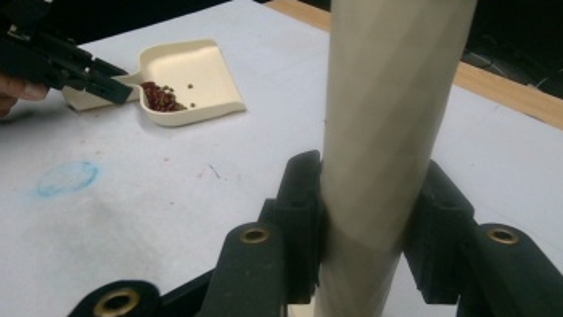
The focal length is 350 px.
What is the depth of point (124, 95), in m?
0.384
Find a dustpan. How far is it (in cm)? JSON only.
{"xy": [195, 74], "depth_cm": 44.7}
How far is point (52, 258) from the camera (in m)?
0.255
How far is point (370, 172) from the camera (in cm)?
7.2
